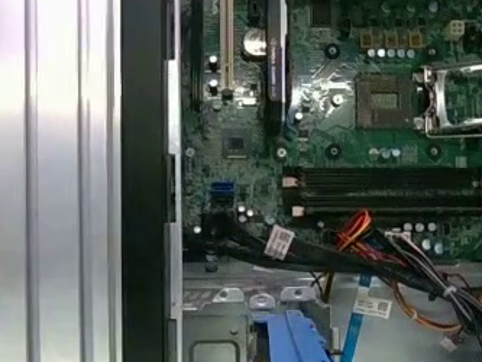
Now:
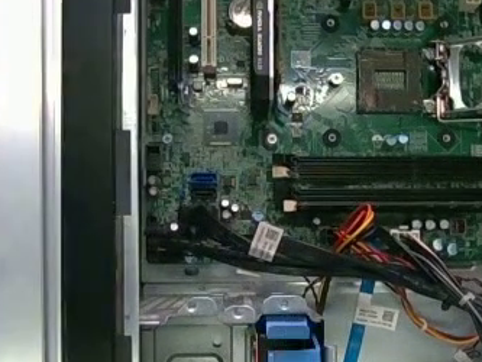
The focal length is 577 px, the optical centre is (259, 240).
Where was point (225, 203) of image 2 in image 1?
[241, 209]
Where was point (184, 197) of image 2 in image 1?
[205, 203]
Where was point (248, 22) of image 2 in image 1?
[261, 51]
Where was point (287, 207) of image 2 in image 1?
[295, 212]
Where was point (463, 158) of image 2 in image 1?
[448, 169]
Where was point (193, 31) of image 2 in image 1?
[213, 58]
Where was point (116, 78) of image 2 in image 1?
[163, 113]
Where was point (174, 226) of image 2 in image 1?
[197, 229]
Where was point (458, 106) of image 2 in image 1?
[443, 124]
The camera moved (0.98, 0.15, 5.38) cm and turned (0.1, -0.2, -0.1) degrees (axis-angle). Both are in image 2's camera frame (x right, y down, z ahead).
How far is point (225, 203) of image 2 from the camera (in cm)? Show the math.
Match in image 1: (241, 209)
Lens distortion: small
Without the rotation = (241, 209) rotated by (-0.1, 0.2, 0.1) degrees = (243, 210)
Disparity in x = 243 − 225 = 18 px
Pixels from centre = 243 − 259 = -16 px
Depth = (focal length × move right − pixels from centre × move ahead) ÷ disparity = (577 × 0.98 − (-16) × 5.38) ÷ 18 = (565.46 − (-86.08)) ÷ 18 = 651.54 ÷ 18 = 36.2 cm
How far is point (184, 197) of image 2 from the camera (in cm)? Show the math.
Match in image 1: (205, 203)
Lens distortion: small
Without the rotation = (205, 203) rotated by (-0.1, 0.2, 0.1) degrees = (207, 204)
Disparity in x = 207 − 184 = 23 px
Pixels from centre = 207 − 259 = -52 px
Depth = (focal length × move right − pixels from centre × move ahead) ÷ disparity = (577 × 0.98 − (-52) × 5.38) ÷ 23 = (565.46 − (-279.76)) ÷ 23 = 845.22 ÷ 23 = 36.7 cm
